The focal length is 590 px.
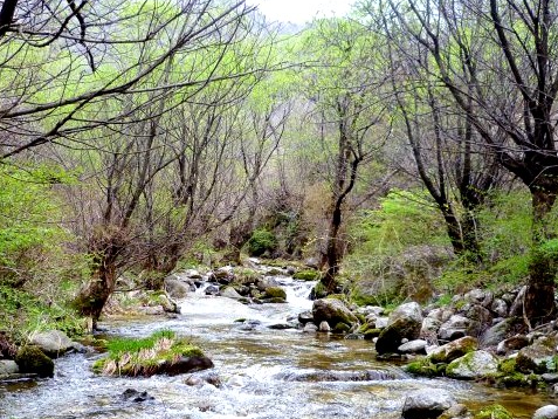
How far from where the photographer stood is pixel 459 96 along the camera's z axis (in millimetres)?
10219

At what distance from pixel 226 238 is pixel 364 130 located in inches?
414

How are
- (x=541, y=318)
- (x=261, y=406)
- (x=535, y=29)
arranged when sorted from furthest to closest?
(x=541, y=318) > (x=535, y=29) > (x=261, y=406)

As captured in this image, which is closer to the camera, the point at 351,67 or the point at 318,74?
the point at 351,67

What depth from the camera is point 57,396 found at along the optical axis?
23.2 ft

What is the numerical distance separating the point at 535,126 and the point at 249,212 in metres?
17.0

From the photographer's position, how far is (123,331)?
1203cm

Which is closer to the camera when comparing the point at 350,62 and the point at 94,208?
the point at 94,208

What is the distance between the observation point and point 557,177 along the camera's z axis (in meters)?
9.63

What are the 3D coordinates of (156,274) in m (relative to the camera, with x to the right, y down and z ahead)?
(-2.93, 1.55, 13.89)

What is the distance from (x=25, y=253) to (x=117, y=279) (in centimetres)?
384

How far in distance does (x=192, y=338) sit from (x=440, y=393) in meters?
5.85

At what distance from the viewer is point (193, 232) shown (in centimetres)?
1413

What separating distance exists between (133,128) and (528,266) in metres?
7.75

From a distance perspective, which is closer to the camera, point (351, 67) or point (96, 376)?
point (96, 376)

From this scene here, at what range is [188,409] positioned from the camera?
268 inches

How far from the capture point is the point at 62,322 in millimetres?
9749

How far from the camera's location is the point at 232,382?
26.7ft

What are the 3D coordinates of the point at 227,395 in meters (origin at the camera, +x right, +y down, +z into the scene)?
(-0.66, 2.38, 7.54)

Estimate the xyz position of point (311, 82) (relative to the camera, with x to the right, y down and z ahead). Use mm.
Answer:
(974, -3816, 17782)

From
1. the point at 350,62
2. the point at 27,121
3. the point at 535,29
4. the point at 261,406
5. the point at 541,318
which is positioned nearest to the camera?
the point at 27,121

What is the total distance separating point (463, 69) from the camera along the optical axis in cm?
1023

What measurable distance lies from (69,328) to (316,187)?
15.7 m
